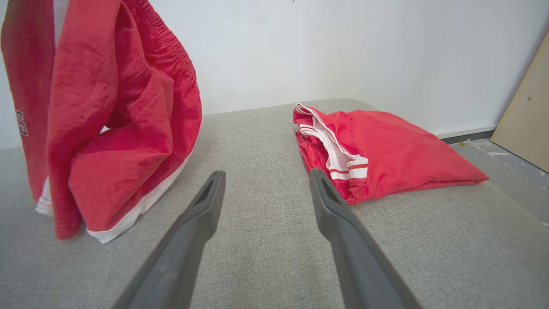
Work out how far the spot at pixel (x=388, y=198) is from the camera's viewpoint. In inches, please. 9.1 inches
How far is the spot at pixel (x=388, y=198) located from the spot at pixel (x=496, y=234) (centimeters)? 10.1 centimeters
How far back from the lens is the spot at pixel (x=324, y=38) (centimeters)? 58.5 centimeters
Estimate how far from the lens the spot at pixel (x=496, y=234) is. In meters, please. 0.194 meters
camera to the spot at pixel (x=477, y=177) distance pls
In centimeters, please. 24.0 centimeters
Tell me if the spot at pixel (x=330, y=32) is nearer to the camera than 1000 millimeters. Yes
